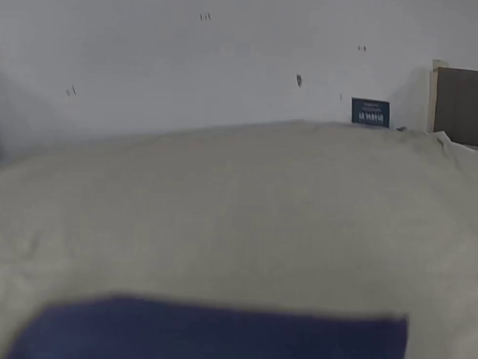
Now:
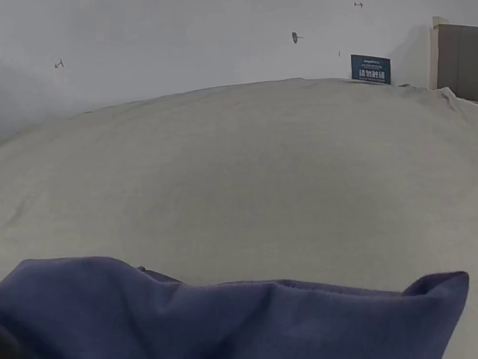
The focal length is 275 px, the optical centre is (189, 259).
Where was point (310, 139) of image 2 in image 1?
[307, 193]
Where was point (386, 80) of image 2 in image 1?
[385, 123]
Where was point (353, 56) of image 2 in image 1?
[353, 99]
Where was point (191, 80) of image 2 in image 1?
[196, 117]
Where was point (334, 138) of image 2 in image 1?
[329, 192]
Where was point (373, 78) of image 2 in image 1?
[372, 122]
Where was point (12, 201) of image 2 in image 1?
[25, 232]
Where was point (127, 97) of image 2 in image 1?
[134, 129]
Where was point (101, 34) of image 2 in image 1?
[113, 64]
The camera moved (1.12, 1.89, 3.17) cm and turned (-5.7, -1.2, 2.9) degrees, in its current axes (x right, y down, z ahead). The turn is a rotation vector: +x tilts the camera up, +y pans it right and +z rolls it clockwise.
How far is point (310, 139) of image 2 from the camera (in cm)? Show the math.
Match in image 1: (307, 193)
Lens distortion: too large to triangulate
Depth by eye ~ 31.9 cm
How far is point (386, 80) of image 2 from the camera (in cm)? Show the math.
Match in image 1: (385, 123)
Lens distortion: too large to triangulate
Depth by eye ~ 75.6 cm
